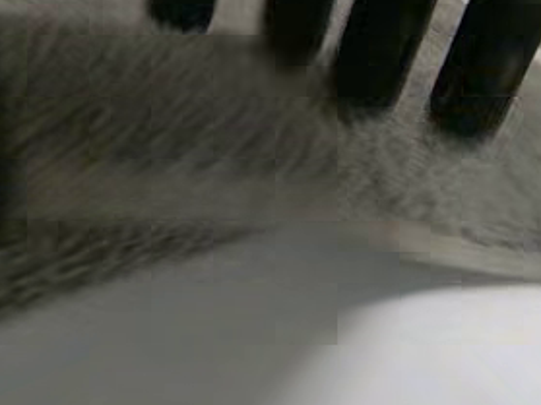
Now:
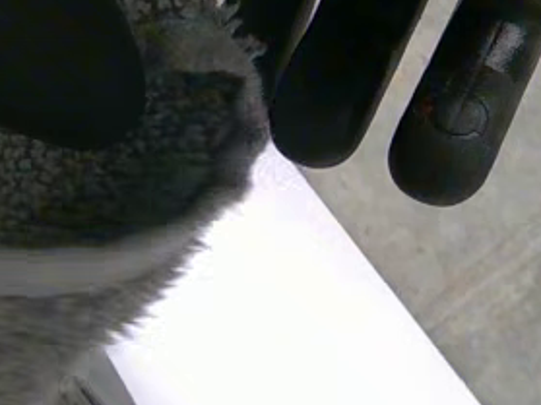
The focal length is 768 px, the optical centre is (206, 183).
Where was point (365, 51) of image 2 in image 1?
moved
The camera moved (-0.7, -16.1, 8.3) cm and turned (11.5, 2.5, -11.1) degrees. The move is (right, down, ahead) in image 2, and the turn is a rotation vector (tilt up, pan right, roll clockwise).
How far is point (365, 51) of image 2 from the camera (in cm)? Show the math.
Same point in image 1: it moved, so can't triangulate
Estimated depth ≈ 12.6 cm
